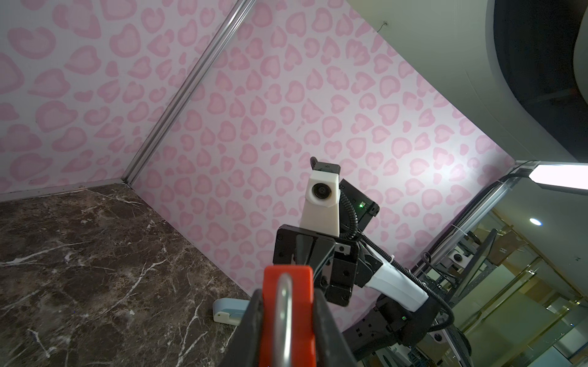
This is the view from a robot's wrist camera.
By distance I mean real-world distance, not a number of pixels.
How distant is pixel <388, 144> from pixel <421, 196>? Estimated: 21.2 cm.
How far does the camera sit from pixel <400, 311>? That's 42.4 cm.
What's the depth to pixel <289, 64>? Pixel <289, 64> sits about 70.9 cm away.
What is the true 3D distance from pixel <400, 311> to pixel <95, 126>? Straight line: 83.8 cm.
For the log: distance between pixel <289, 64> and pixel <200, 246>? 71.6 cm
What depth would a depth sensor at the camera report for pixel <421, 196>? Looks like 73.6 cm.
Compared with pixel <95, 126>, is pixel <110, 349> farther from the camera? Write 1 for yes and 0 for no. 0
